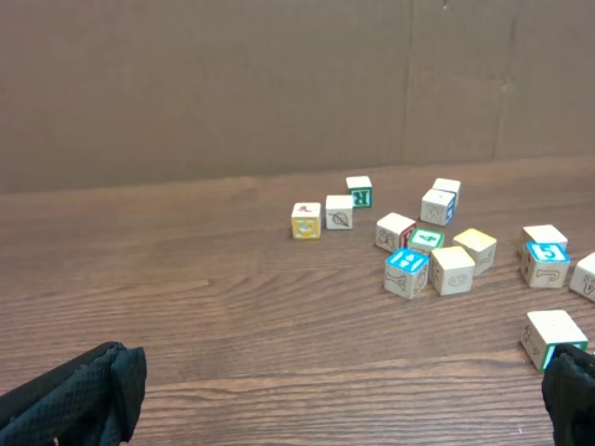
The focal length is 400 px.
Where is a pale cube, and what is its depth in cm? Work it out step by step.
Pixel: (453, 264)
Opposite edges: (452, 247), (452, 294)
Size in the image = 294 - 247 = 47 px
Real size ≈ 4.3 cm
Distance from the camera = focal length * real size / size in the image = 400 * 4.3 / 47 = 36.6 cm
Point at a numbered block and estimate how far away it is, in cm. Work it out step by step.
Pixel: (408, 262)
Opposite edges: (399, 293), (413, 251)
Size in the image = sqrt((413 - 399)^2 + (293 - 251)^2) = 44 px
Real size ≈ 4.0 cm
Distance from the camera = focal length * real size / size in the image = 400 * 4.0 / 44 = 36.4 cm
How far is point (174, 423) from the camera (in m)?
0.266
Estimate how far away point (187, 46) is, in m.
0.547
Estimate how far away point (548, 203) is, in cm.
50.7
